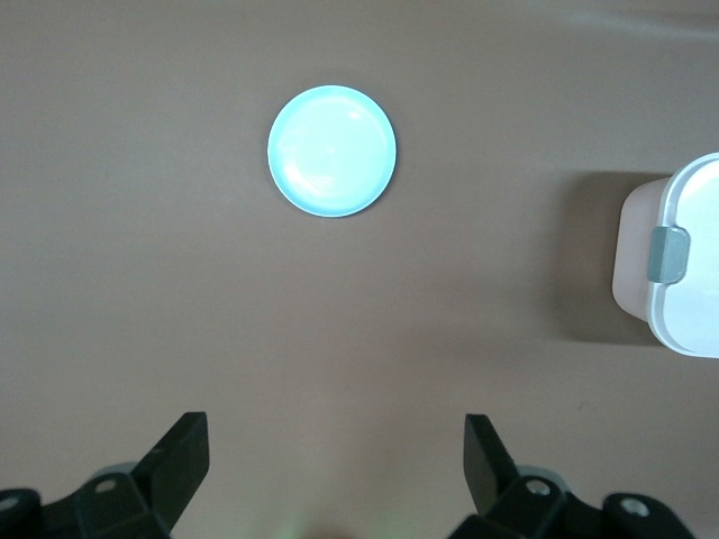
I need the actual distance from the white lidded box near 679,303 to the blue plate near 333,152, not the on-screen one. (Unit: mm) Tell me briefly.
My estimate is 483 mm.
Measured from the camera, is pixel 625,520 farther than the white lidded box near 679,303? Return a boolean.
false
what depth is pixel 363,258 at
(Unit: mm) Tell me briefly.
661 mm.
